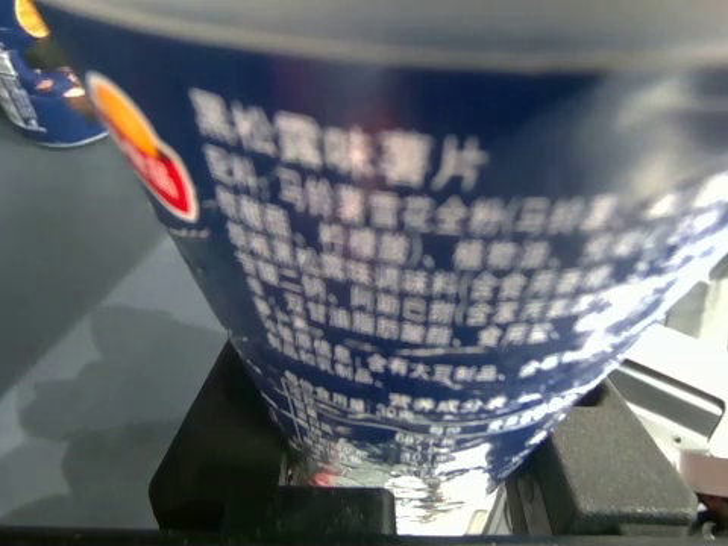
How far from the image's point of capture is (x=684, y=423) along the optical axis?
1.389ft

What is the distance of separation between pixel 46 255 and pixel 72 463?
0.11 m

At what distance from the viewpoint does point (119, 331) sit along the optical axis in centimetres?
22.9

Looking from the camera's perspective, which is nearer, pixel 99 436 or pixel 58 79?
pixel 99 436

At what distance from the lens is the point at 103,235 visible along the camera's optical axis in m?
0.26

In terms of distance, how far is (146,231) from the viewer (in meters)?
0.26

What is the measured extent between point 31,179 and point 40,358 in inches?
4.34

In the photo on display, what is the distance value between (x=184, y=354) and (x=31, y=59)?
174 millimetres

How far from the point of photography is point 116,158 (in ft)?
0.94

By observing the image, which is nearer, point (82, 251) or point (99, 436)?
point (99, 436)

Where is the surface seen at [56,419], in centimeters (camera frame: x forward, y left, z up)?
(20.0, 12.7, -6.1)

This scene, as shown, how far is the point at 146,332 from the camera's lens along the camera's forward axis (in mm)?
232

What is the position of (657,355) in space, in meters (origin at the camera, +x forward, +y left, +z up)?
(0.433, -0.255, -0.072)

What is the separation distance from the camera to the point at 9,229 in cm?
24.4

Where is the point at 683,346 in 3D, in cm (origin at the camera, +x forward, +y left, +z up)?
(44.4, -28.4, -6.6)

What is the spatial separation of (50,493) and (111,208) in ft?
0.48

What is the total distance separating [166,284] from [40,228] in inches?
2.82

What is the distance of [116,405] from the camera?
0.687 feet

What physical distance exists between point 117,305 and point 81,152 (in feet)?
0.36

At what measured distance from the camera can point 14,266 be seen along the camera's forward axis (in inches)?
9.18
